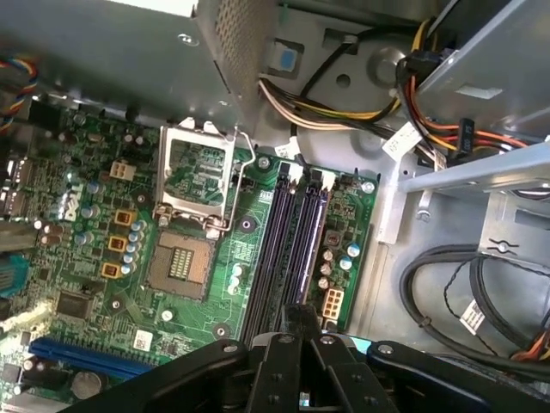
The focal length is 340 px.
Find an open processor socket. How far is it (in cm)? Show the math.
Location: (181, 262)
Edges: (152, 257), (210, 272)
Span in pixels = sqrt((210 - 152)^2 + (272 - 257)^2) = 60 px
Actual span ≈ 4.1 cm
Distance from the camera = focal length * actual span / span in pixels = 340 * 4.1 / 60 = 23.2 cm
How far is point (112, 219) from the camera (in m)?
0.234
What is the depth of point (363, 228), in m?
0.229
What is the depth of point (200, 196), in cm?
23.2
